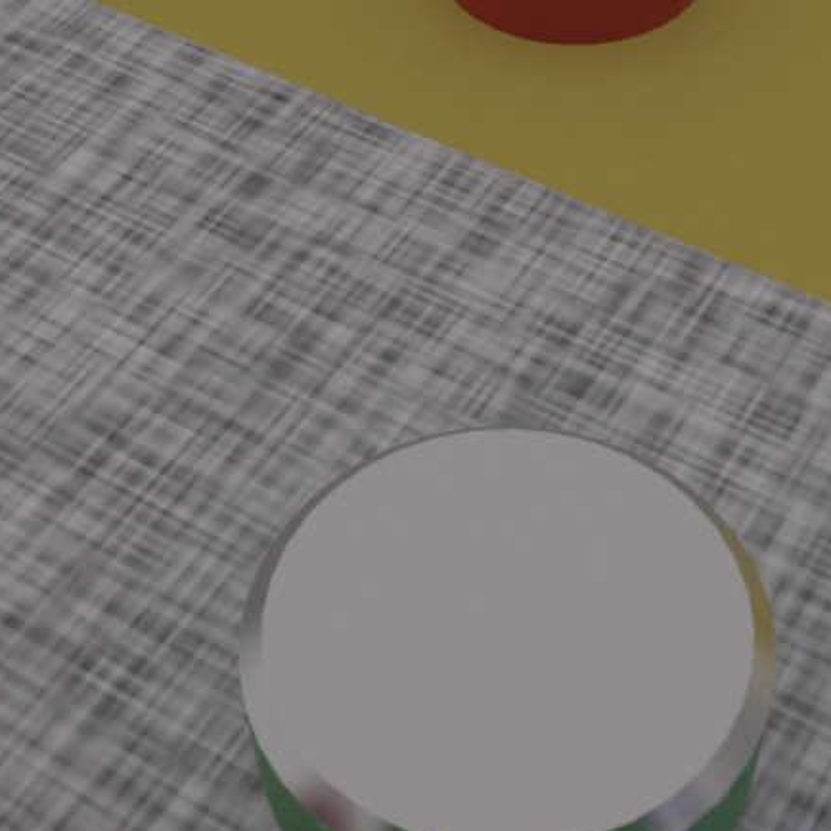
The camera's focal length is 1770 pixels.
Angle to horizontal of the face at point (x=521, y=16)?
90 degrees.
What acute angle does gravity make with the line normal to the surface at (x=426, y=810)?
0 degrees.
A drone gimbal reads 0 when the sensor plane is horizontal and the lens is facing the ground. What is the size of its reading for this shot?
39 degrees.
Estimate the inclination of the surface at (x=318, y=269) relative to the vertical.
90 degrees.
